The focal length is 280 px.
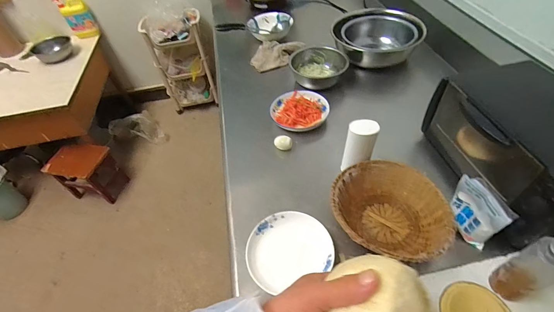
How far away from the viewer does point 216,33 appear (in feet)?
4.25

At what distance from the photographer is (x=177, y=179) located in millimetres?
1828

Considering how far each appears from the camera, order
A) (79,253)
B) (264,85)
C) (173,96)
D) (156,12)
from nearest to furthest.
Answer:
1. (264,85)
2. (79,253)
3. (156,12)
4. (173,96)

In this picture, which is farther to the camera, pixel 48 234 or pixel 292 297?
pixel 48 234

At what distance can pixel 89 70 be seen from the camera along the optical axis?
1.66 metres

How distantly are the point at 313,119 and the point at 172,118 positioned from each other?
67.60 inches

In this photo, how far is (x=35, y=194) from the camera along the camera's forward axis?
183.5 centimetres

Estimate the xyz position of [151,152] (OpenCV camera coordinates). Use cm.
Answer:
(-87.8, -2.3, 197.9)

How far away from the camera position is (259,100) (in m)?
1.03

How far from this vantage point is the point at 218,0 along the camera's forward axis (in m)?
1.75

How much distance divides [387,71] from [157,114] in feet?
6.12

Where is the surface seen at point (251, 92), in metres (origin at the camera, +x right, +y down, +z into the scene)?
(-0.093, -0.233, 1.046)

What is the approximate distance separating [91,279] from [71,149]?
0.74 meters

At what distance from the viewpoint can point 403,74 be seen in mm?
1064

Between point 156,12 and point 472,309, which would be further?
point 156,12

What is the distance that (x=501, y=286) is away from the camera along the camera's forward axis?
0.51 metres

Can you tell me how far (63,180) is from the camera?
174.8 centimetres

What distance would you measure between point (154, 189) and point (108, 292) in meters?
0.61

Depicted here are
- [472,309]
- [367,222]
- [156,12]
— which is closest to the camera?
[472,309]

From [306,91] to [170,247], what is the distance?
44.68 inches

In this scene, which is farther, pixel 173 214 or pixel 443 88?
pixel 173 214

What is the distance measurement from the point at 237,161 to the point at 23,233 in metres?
1.61

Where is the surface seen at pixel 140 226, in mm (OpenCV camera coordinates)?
(-782, 401, 1622)
